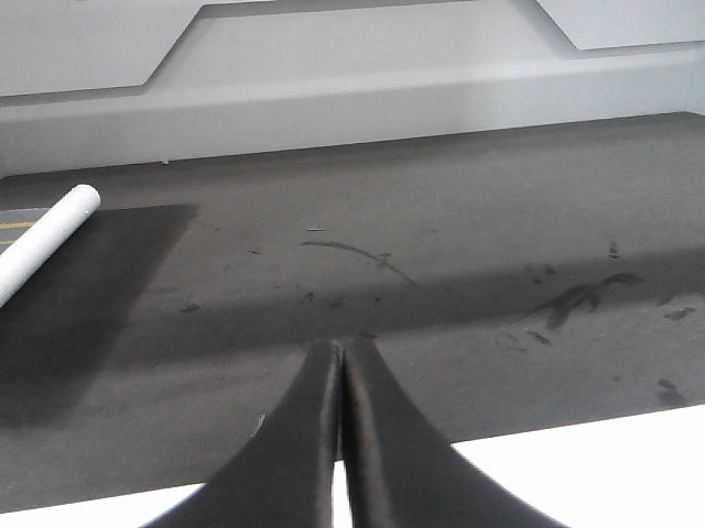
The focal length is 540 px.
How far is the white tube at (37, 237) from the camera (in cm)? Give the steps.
Real size ≈ 3.3 cm
Edges: (29, 229), (52, 252)
Size in the image = sqrt((52 - 29)^2 + (252 - 229)^2) = 33 px
Distance = focal length * real size / size in the image = 540 * 3.3 / 33 = 54.0 cm
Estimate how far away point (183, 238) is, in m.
0.621
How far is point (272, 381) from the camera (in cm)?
37.6
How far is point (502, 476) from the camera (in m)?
0.267
